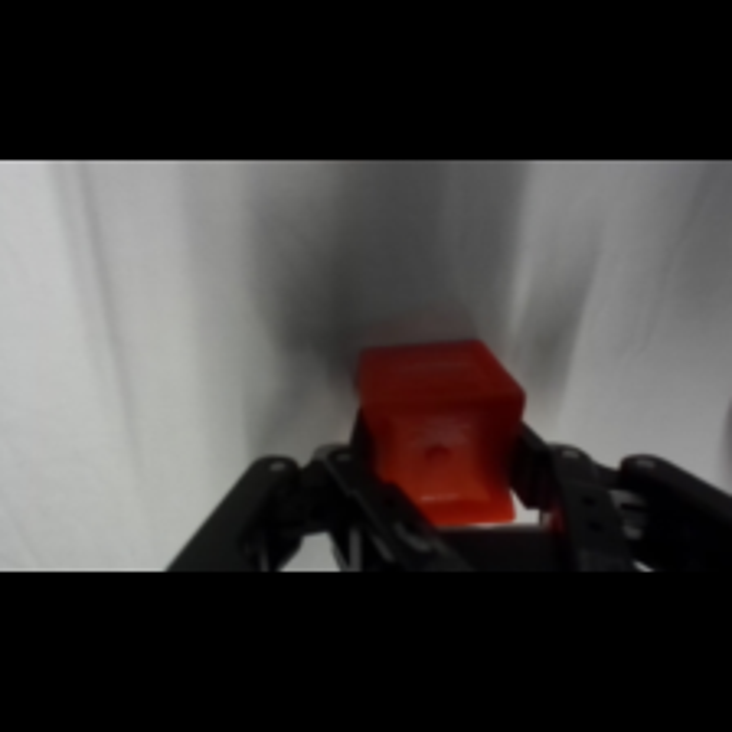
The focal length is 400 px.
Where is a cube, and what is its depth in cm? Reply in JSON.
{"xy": [436, 429], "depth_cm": 12.8}
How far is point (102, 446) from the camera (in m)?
0.196
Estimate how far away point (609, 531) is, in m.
0.079
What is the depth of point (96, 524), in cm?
21.5
